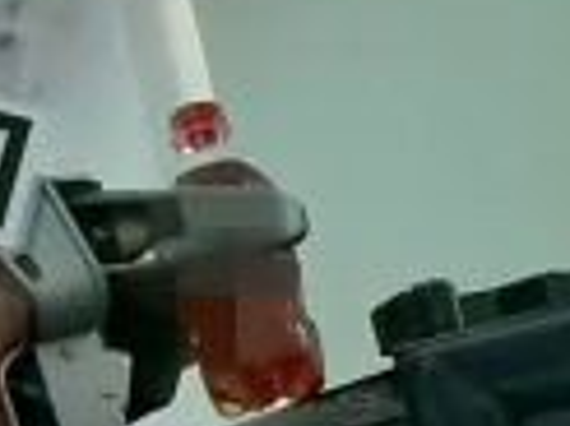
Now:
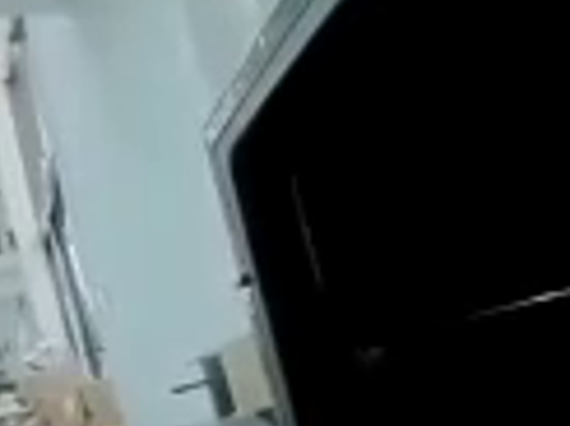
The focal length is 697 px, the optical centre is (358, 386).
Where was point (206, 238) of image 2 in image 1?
hidden
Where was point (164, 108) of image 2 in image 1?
hidden
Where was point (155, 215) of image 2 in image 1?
hidden
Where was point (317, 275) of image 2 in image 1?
out of view
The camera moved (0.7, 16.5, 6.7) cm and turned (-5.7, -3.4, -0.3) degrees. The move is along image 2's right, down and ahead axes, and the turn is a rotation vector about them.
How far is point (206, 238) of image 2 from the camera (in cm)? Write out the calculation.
In image 1: hidden, so can't triangulate
Estimated depth ≈ 200.0 cm
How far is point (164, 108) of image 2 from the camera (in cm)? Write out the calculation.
In image 1: hidden, so can't triangulate
Estimated depth ≈ 201.7 cm
